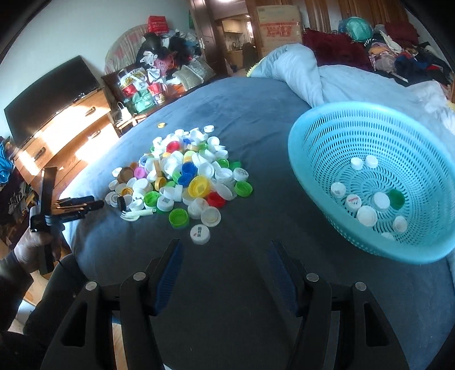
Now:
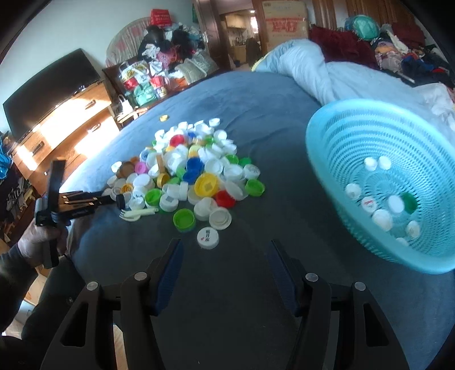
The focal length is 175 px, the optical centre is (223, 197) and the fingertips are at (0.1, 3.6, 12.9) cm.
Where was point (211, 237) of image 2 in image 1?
[203, 233]
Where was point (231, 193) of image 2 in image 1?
[221, 193]
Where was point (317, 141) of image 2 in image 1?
[300, 143]
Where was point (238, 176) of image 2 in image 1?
[228, 178]
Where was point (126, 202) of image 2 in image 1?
[126, 204]
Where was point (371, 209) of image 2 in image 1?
[356, 206]
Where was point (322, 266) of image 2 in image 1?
[310, 262]
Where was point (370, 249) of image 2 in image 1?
[353, 243]
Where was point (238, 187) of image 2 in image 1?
[228, 189]
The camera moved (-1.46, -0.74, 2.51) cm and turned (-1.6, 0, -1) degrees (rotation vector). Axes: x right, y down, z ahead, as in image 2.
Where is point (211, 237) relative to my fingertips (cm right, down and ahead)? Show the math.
Match in image 1: (203, 233)
Lens distortion: small
Corrected for the turn = (203, 233) rotated by (1.6, 0, 1) degrees = (203, 228)
Parallax in y = 228 - 237 = -9 px, too small to triangulate
Depth by eye: about 22.5 cm
Right of the camera: about -1.6 cm
Down from the camera: about 5.3 cm
From the fingertips = (right, down, depth) - fingertips = (-1.6, 5.3, 22.5) - (0.1, 3.6, 12.9) = (-1.7, 1.7, 9.6) cm
Between the fingers? no
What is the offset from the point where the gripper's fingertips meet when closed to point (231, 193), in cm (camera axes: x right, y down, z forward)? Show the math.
Match in image 1: (221, 193)
Lens distortion: small
Corrected for the turn = (221, 193) rotated by (1.6, 0, 1) degrees = (221, 188)
Parallax in x = 221 - 231 = -10 px
Pixels from centre = 221 - 223 = -2 px
Depth = (focal length * move right - pixels from centre * move ahead) / parallax = (175 * (-1.46) - (-2) * 2.51) / (-10) = (-255.5 - (-5.02)) / (-10) = -250.48 / (-10) = 25.0 cm
Right of the camera = (x - centre x) * depth / focal length = (231 - 223) * 25.0 / 175 = 1.1 cm
Down from the camera = (y - centre y) * depth / focal length = (193 - 197) * 25.0 / 175 = -0.6 cm
From the fingertips = (right, down, depth) - fingertips = (1.1, -0.6, 25.0) - (0.1, 3.6, 12.9) = (1.0, -4.2, 12.1) cm
Between the fingers? no
